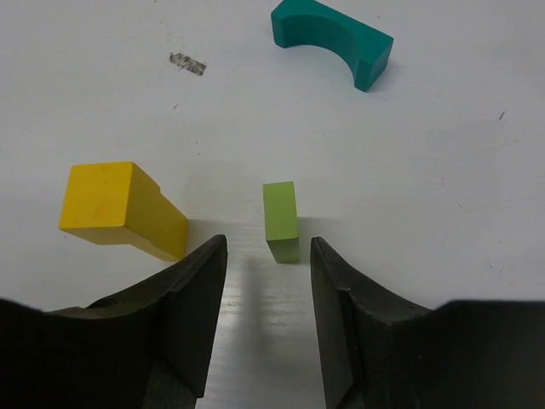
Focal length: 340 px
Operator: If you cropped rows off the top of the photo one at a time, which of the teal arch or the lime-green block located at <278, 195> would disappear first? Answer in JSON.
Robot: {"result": "the teal arch"}
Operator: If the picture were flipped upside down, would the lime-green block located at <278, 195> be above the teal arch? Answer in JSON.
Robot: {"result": "yes"}
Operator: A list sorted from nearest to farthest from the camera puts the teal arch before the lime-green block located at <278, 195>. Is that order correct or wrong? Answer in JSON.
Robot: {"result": "wrong"}
